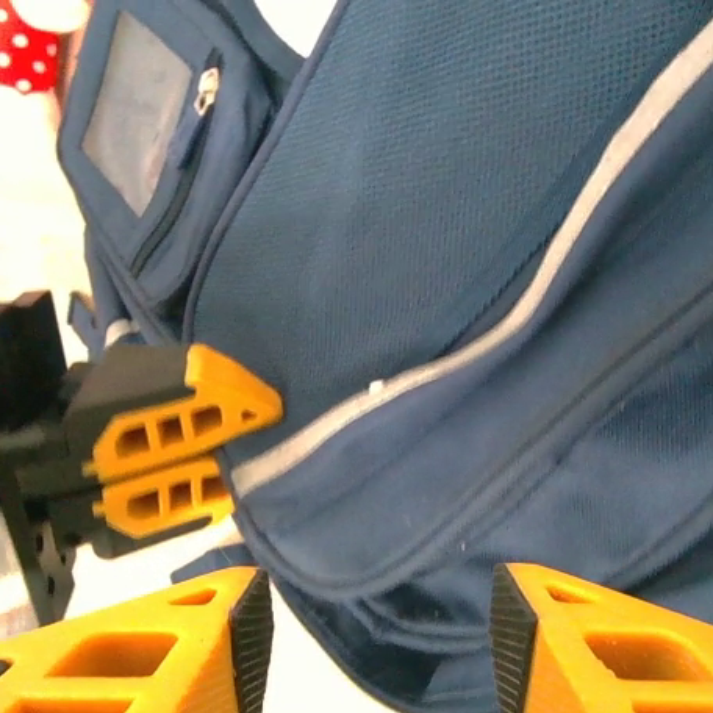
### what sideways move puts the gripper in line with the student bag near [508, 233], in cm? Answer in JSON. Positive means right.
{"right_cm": 3.2}

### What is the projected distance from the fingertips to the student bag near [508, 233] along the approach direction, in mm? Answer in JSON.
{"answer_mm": 89}

